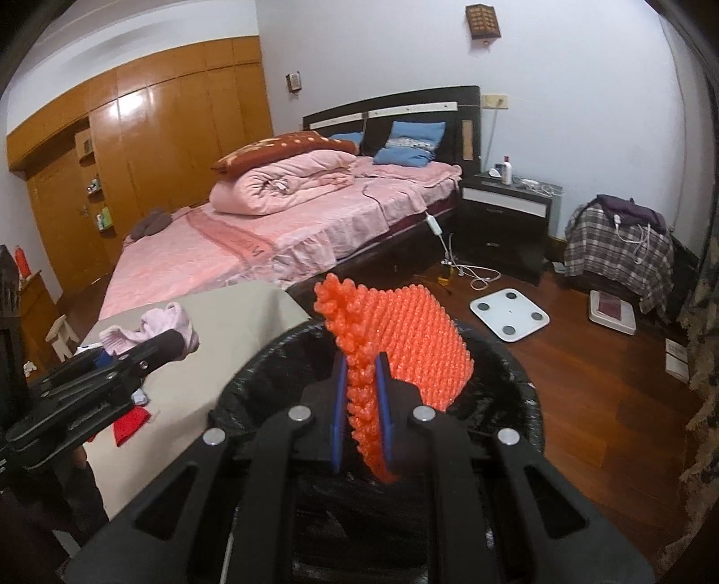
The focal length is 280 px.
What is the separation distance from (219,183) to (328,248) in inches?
33.38

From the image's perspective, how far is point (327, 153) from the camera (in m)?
1.267

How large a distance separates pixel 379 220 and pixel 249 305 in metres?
0.829

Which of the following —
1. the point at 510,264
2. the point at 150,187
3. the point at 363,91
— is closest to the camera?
the point at 510,264

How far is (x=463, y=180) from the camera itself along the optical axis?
129.1cm

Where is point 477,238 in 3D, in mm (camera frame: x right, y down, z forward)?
(629, -299, 1367)

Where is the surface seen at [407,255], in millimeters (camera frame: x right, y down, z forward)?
(231, -194, 1349)

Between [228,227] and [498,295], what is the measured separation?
1.293 m

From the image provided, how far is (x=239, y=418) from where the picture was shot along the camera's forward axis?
0.831ft

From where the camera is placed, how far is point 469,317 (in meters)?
1.117

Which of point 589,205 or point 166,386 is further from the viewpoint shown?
point 589,205

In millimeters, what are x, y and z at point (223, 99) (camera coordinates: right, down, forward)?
(-1688, -2395, 2423)

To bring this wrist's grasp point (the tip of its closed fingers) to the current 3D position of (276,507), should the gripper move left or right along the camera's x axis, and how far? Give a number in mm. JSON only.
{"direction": "left", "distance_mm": 19}

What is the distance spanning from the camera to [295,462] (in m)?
0.063

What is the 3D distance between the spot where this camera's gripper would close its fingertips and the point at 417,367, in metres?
0.040

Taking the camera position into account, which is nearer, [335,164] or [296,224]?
[296,224]

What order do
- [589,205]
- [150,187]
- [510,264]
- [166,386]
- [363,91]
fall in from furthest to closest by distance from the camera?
[150,187] → [363,91] → [510,264] → [589,205] → [166,386]

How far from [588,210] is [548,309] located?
52.2 cm

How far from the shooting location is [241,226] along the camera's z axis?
110.8 centimetres

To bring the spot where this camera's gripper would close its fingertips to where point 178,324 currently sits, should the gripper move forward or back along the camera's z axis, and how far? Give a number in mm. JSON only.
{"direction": "forward", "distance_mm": 24}

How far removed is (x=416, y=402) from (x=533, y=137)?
168.7 cm

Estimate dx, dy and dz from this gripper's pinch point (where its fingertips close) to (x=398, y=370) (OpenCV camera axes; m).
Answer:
(0.019, 0.005, 0.017)

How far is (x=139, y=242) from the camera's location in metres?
1.391

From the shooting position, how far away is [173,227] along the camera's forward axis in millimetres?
1467

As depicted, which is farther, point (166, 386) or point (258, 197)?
point (258, 197)

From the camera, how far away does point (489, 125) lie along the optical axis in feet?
4.243

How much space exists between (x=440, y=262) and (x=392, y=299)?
1.401 meters
